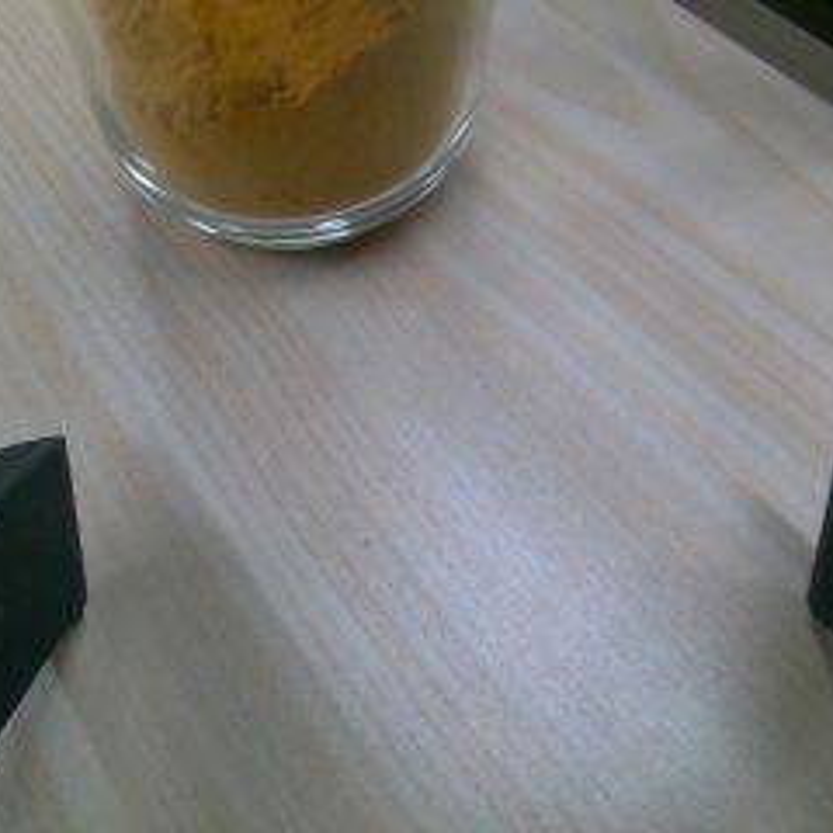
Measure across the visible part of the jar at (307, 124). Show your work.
Actual span ≈ 7.4 cm
Opposite edges: (102, 124), (470, 124)
Apparent span = 470 - 102 = 368 px
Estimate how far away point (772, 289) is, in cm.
16.5
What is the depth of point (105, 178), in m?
0.176
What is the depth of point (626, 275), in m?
0.166
